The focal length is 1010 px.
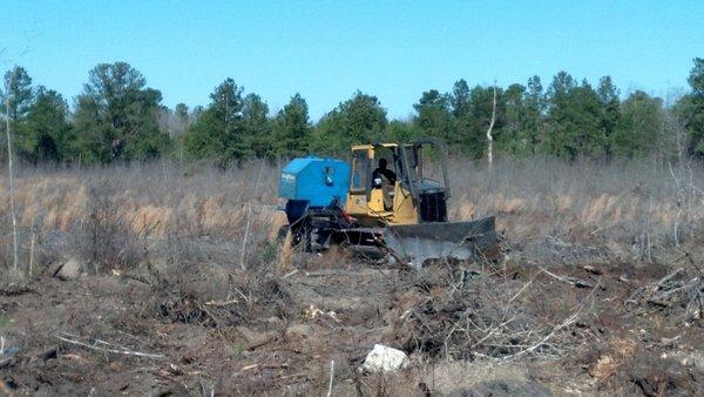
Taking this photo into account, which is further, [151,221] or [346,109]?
[346,109]

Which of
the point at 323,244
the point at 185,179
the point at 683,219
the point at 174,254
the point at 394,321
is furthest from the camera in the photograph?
the point at 185,179

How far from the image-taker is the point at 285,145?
38.6 m

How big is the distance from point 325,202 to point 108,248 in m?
5.03

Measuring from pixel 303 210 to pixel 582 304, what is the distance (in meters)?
8.30

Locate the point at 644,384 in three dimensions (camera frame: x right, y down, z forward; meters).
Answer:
(2.59, 1.65, 8.95)

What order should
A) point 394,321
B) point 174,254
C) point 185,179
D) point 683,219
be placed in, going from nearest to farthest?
point 394,321
point 174,254
point 683,219
point 185,179

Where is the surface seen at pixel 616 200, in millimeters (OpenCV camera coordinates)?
(7529, 50, 28766)

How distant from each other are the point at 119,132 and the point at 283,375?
121 feet

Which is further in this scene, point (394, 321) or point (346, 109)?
point (346, 109)

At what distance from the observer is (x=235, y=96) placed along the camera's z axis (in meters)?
39.8

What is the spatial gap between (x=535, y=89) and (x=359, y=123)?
44.8ft

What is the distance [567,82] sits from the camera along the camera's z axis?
4559 cm

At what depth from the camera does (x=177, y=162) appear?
124 ft

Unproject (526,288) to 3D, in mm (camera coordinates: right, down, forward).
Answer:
(1958, 1009, 11359)

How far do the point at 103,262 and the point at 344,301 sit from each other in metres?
3.95

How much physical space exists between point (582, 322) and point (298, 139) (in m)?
28.7

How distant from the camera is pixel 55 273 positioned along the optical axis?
1365 cm

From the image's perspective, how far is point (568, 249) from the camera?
2050 centimetres

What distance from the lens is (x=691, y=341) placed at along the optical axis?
1078 centimetres

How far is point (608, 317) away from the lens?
11336 mm

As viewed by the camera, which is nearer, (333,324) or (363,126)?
(333,324)

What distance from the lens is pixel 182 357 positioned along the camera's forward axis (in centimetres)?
984
